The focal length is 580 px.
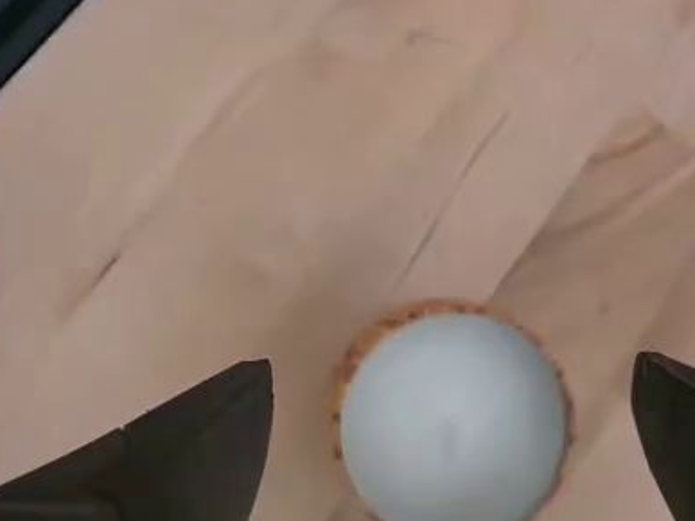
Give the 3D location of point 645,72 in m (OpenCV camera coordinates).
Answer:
(0.099, -0.062, 0.185)

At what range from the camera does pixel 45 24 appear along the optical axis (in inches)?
7.16

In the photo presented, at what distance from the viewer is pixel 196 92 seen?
0.593 ft

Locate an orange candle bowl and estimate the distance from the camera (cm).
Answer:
(451,423), 13.9 cm

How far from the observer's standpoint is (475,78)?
0.18 m

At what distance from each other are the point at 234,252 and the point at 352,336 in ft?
0.14

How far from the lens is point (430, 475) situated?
0.14 m

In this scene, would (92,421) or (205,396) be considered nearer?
(205,396)

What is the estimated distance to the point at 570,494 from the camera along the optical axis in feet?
0.55

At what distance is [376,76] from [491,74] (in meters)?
0.04

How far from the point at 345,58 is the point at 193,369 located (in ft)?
0.34

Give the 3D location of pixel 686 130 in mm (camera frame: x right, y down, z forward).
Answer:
(112, -43, 183)

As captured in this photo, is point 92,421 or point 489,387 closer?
point 489,387

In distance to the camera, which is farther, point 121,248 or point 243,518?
point 121,248

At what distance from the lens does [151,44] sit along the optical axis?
0.18 meters

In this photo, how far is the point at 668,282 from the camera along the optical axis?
177 mm

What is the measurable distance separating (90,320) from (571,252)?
0.14 m

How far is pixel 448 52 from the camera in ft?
0.60
